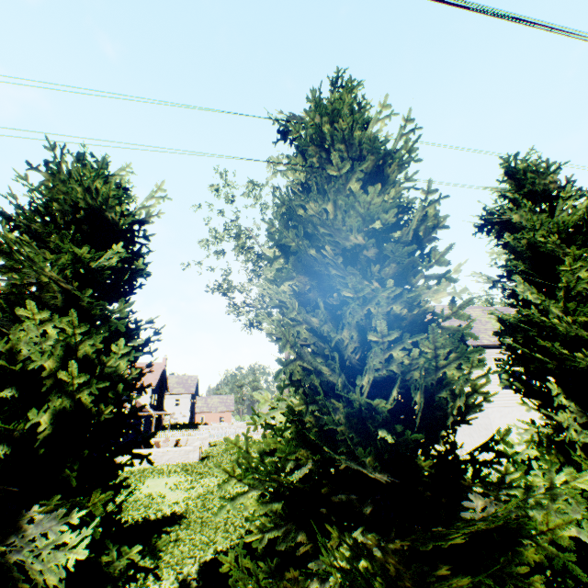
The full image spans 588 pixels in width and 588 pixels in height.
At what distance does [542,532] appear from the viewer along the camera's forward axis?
10.8 feet

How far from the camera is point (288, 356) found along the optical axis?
2492 centimetres

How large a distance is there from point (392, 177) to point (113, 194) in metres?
5.12

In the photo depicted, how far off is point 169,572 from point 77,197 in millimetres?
9211

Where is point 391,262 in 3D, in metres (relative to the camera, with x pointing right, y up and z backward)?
(1.61, 0.52, -4.83)

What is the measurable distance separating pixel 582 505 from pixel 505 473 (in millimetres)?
715

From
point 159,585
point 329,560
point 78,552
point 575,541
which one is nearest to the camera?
point 329,560

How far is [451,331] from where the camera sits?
14.5ft

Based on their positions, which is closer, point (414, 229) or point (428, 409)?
point (428, 409)

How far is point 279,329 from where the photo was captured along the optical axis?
4.07 meters

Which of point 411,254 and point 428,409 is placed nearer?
point 428,409

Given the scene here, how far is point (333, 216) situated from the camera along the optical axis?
5.59 m

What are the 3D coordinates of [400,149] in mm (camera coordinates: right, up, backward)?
(2504, 3415, -6938)

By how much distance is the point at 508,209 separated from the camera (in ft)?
26.2

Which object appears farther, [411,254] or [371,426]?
[411,254]

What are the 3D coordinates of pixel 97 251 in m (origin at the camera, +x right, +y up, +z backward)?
(-3.53, 0.77, -5.29)

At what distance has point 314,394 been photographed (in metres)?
4.52

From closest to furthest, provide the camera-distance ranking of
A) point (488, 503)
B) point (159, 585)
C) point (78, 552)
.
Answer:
1. point (78, 552)
2. point (488, 503)
3. point (159, 585)

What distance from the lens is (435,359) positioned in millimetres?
3854

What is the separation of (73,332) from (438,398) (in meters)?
5.03

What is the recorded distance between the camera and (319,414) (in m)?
4.44

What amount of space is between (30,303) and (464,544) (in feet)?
21.3

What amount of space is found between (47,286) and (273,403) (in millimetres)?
4270
